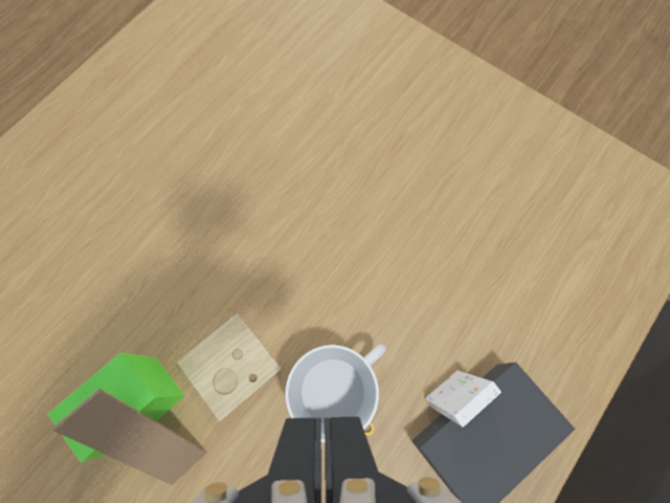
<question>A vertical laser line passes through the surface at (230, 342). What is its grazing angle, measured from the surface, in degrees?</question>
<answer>90</answer>
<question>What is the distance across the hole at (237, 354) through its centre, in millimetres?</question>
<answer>13</answer>
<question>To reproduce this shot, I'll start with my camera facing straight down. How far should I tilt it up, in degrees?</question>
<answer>17</answer>
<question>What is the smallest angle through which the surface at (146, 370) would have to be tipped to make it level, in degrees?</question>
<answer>90</answer>
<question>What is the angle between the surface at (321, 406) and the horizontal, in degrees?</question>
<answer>0</answer>
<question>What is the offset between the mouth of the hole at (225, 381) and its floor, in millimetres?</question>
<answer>7</answer>
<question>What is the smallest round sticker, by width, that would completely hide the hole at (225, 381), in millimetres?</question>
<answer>29</answer>
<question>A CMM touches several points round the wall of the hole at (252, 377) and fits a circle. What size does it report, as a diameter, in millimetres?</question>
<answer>10</answer>
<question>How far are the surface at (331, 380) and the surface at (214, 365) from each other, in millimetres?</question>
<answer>136</answer>
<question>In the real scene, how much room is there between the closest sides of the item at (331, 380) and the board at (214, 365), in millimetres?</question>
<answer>26</answer>
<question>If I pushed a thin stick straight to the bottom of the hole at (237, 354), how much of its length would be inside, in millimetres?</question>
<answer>6</answer>
